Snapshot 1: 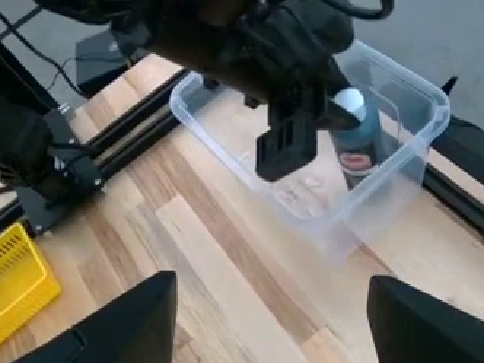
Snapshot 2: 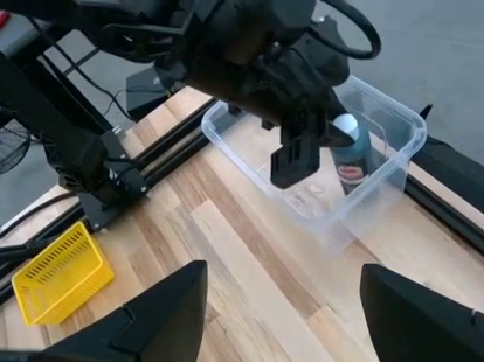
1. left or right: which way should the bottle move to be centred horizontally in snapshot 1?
Left.
